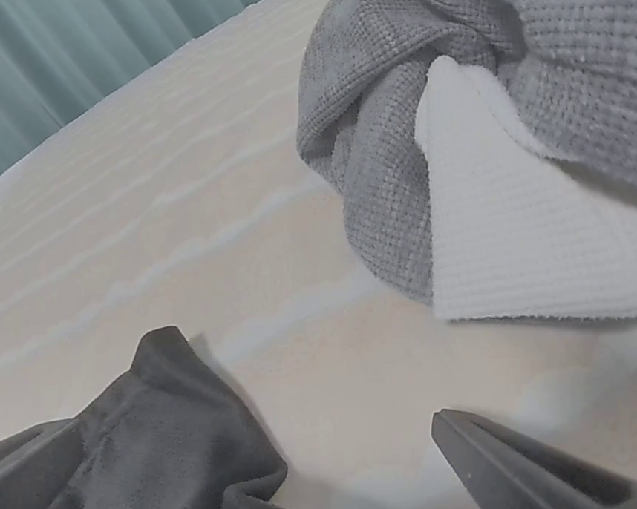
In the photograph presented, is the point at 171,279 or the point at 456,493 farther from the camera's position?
the point at 171,279

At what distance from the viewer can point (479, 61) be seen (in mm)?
142

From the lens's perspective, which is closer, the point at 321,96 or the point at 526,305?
the point at 526,305

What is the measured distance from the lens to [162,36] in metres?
0.981

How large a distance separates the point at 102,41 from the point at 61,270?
103.9 centimetres

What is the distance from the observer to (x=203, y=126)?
1.155 feet

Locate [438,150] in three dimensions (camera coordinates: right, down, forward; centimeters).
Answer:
(3.9, -3.3, 12.1)

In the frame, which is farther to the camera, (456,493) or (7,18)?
(7,18)

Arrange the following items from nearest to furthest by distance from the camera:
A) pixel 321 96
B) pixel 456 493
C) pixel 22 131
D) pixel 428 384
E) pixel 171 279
pixel 456 493 → pixel 428 384 → pixel 321 96 → pixel 171 279 → pixel 22 131

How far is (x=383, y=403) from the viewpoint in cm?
12.0

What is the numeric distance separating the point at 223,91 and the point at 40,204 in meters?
0.317

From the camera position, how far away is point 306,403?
5.11 inches

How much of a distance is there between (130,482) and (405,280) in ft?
0.395

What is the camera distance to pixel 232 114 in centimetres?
33.8

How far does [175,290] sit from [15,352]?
0.512 feet

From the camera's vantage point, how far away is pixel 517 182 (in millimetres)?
102

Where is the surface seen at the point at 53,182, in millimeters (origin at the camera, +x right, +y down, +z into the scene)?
(-415, -112, 507)

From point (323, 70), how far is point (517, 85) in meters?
0.109

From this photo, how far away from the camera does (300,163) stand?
23.0 cm

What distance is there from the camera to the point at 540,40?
80 mm

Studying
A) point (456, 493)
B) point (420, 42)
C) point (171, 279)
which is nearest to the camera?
point (456, 493)

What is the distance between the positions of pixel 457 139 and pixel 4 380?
0.304 metres

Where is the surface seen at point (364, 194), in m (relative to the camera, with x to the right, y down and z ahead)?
(0.018, -0.023, 0.150)
